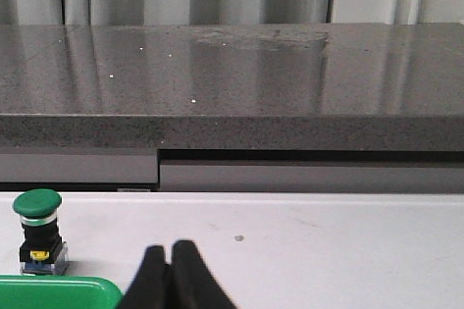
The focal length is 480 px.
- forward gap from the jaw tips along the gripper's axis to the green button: 9.9 inches
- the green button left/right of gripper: Left
